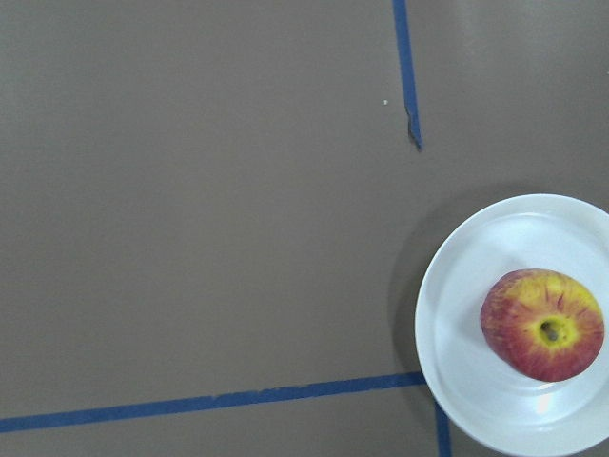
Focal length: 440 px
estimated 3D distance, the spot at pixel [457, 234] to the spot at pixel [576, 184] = 110 millimeters
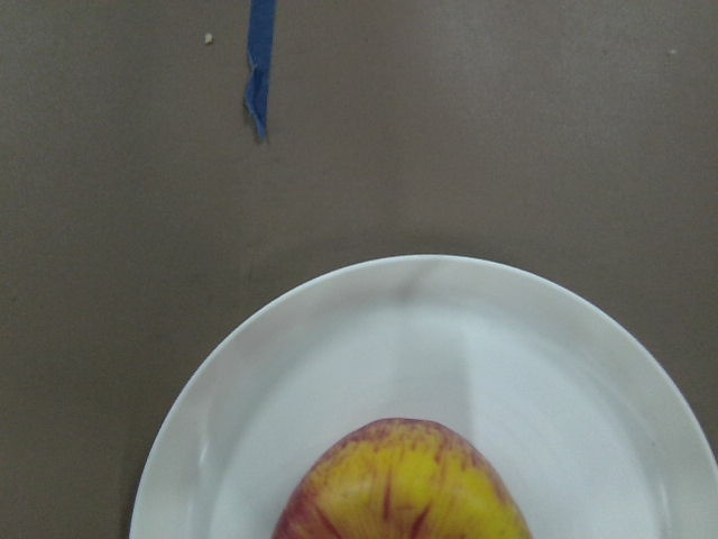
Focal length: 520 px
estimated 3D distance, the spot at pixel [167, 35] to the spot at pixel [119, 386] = 134 millimeters
